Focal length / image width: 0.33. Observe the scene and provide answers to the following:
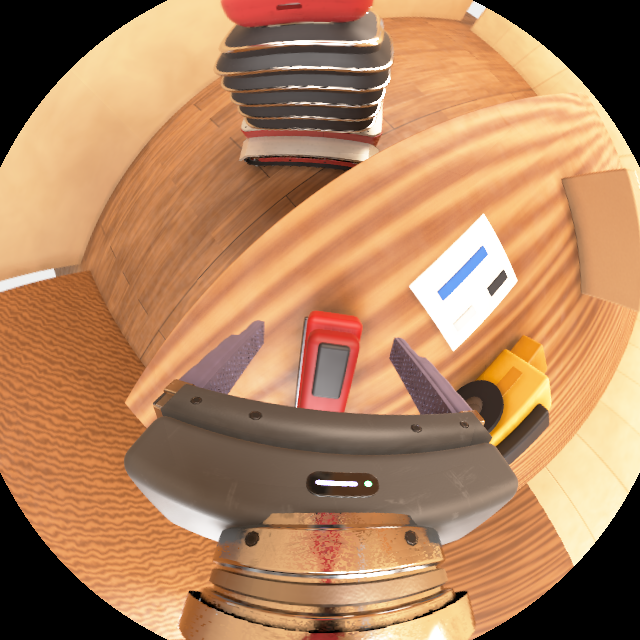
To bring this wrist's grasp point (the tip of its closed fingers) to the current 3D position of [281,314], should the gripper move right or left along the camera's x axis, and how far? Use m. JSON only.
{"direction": "left", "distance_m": 0.055}

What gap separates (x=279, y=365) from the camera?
0.274 metres

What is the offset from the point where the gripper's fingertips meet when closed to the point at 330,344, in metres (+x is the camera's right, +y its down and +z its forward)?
(0.001, 0.002, -0.015)

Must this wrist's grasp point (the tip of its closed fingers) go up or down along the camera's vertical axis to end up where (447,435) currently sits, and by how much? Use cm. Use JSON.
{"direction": "down", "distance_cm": 2.3}

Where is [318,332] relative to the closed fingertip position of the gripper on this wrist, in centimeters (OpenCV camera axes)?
(-1.0, -0.9, -0.4)

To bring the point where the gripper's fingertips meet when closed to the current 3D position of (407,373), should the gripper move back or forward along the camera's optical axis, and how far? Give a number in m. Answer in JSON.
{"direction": "back", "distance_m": 0.049}

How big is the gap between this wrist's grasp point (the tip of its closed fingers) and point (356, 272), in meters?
0.087

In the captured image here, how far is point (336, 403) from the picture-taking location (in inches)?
8.41

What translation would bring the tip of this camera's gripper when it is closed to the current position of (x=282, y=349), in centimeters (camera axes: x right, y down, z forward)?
(-5.6, 1.7, 6.0)

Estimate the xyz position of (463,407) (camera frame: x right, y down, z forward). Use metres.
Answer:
(0.080, 0.049, 0.094)

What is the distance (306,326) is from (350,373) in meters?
0.068

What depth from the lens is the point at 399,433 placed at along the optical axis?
64 millimetres

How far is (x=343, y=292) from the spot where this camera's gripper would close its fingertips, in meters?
0.067

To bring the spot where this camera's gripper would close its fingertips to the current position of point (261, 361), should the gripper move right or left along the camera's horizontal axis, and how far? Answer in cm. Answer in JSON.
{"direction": "left", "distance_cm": 8.6}

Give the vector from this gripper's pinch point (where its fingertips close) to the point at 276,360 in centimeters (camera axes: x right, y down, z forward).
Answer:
(-6.5, 3.2, 6.5)

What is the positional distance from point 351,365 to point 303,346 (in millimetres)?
75

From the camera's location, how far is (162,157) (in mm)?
784

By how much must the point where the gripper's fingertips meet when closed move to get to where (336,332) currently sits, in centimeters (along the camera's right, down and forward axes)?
(0.8, -0.8, 0.2)

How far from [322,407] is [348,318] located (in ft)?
0.329

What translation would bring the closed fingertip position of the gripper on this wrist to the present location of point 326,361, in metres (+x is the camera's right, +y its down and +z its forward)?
(-0.003, 0.018, -0.014)
